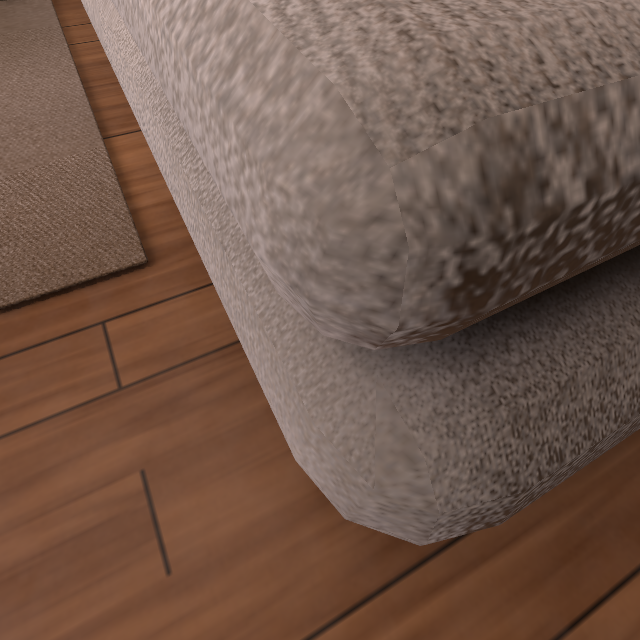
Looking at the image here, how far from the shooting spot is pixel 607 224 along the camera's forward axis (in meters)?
0.201

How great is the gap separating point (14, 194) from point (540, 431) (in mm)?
973

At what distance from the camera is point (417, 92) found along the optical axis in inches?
6.15

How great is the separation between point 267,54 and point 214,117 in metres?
0.048

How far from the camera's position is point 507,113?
15.4 centimetres

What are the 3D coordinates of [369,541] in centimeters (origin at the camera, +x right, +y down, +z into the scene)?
(6.2, 27.6, 47.9)

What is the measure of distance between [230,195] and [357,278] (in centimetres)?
10.0

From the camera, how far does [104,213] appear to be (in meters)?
0.751

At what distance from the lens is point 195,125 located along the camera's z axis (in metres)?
0.250

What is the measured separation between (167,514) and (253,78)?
49.5 centimetres

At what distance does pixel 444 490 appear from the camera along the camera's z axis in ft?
0.948

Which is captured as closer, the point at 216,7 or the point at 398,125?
the point at 398,125

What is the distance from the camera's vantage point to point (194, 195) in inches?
18.84

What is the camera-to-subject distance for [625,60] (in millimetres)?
179

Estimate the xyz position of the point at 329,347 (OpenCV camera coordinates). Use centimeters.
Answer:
(0.8, 2.3, 32.4)

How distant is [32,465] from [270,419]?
1.038ft

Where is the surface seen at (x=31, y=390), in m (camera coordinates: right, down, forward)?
(-0.424, 0.104, 0.564)

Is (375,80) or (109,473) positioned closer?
(375,80)

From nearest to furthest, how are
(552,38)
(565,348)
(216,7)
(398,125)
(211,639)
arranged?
1. (398,125)
2. (552,38)
3. (216,7)
4. (565,348)
5. (211,639)

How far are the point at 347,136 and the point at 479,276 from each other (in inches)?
3.37

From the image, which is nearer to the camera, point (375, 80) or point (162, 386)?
point (375, 80)

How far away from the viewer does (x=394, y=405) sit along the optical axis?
289 millimetres

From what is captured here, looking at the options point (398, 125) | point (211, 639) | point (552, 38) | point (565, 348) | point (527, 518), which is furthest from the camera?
point (527, 518)
